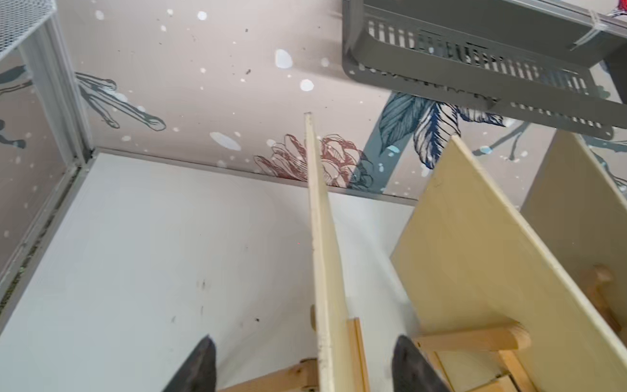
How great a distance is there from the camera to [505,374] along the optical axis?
331 millimetres

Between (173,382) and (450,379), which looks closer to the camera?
(173,382)

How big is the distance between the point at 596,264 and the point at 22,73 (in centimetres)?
81.6

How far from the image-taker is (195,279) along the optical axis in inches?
20.20

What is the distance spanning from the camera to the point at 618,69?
0.457 meters

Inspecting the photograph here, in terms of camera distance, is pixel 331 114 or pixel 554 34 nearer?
pixel 554 34

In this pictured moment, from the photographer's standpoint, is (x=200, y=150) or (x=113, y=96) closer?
(x=113, y=96)

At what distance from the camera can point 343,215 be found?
2.203 ft

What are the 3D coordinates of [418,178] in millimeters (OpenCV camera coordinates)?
(237, -41, 743)

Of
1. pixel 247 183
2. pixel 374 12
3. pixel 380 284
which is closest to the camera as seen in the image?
pixel 374 12

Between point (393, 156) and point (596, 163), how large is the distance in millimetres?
331

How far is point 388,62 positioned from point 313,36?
191 mm

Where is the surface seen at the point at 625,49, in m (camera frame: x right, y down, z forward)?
(0.431, -0.191, 0.449)

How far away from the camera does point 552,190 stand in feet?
1.672

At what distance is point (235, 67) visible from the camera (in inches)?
20.31

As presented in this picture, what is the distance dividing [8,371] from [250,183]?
1.364 ft

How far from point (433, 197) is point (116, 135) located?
22.64 inches

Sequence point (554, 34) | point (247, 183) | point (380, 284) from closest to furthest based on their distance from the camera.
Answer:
point (554, 34)
point (380, 284)
point (247, 183)

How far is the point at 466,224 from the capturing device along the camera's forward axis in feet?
1.188

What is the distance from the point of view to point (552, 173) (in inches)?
19.90

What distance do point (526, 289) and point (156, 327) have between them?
0.451 m

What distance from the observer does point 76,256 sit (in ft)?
1.580

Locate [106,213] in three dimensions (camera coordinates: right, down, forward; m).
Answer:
(-0.346, 0.026, 0.530)
